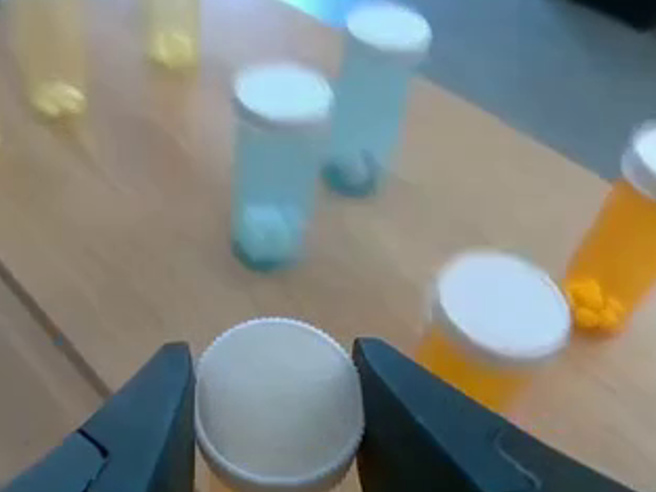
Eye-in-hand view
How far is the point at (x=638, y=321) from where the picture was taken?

23.0 cm.

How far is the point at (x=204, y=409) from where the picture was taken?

9.9 cm.

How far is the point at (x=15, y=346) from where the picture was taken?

34.8 cm.

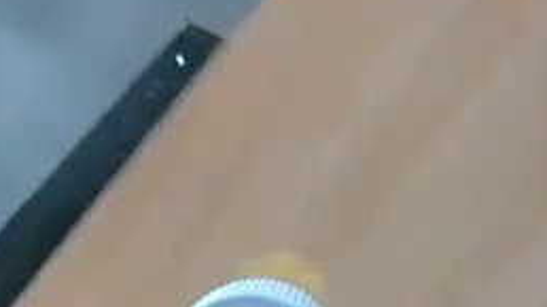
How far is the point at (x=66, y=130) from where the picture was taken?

126.1 cm.

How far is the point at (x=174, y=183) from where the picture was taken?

24.4 cm.

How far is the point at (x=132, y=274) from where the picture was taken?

23.4 cm.

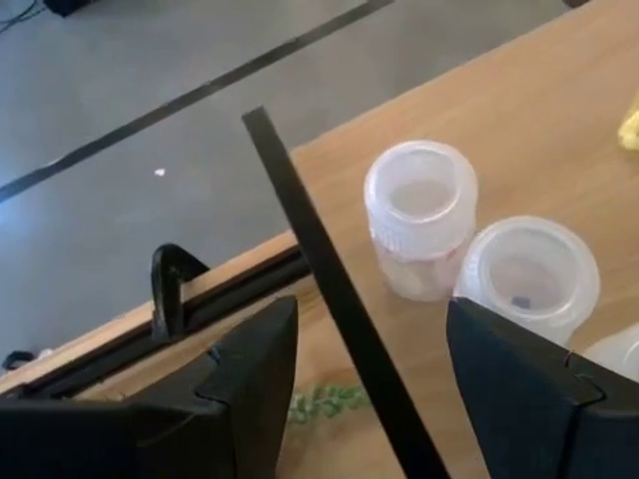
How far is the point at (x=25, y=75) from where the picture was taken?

201.1 cm.

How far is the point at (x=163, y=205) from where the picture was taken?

148.4 cm.

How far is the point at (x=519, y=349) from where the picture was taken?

7.4 cm.

